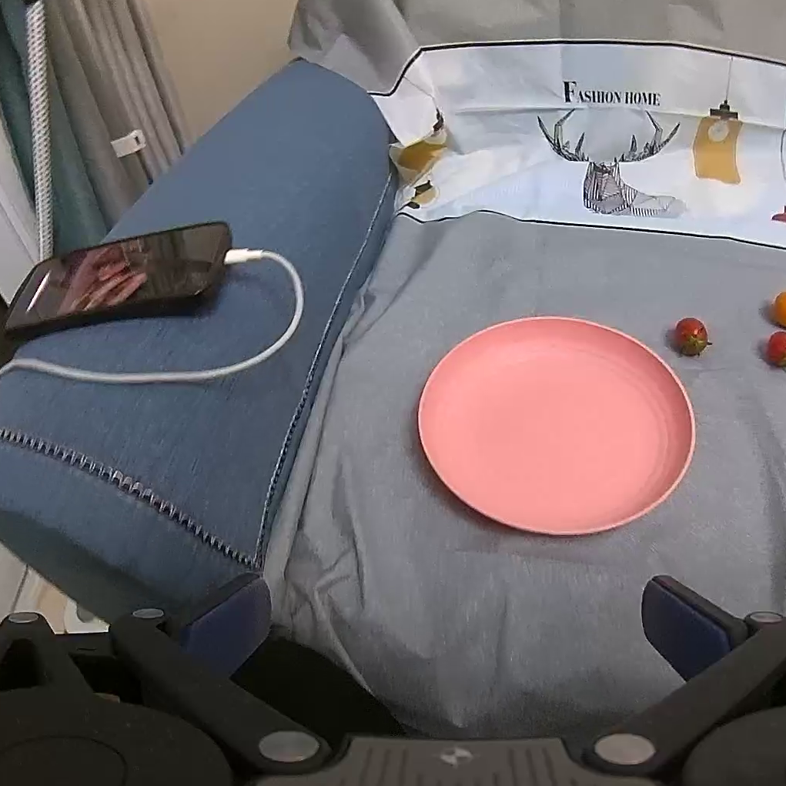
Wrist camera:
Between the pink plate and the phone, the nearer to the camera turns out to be the phone.
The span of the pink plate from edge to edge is 7.8 inches.
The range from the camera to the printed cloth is 24.8 inches.
